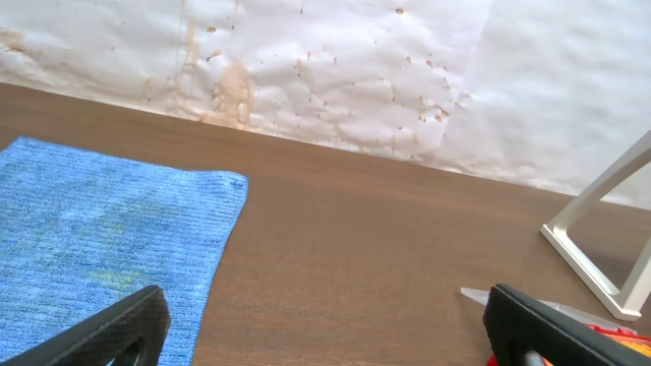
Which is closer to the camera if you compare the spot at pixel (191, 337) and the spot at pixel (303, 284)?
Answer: spot at pixel (191, 337)
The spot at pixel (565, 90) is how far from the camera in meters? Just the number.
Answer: 0.592
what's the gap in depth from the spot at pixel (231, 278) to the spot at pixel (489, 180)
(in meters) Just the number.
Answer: 0.343
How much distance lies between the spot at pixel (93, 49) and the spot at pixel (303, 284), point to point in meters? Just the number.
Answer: 0.530
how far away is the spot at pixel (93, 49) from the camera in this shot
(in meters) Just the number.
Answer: 0.543
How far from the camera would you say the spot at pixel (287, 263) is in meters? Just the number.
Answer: 0.342
